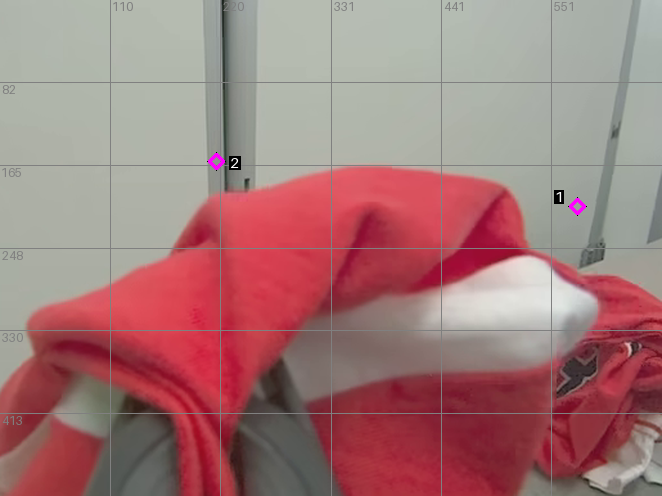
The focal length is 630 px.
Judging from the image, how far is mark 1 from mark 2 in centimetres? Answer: 103.5 cm
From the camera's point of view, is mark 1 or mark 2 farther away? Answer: mark 1
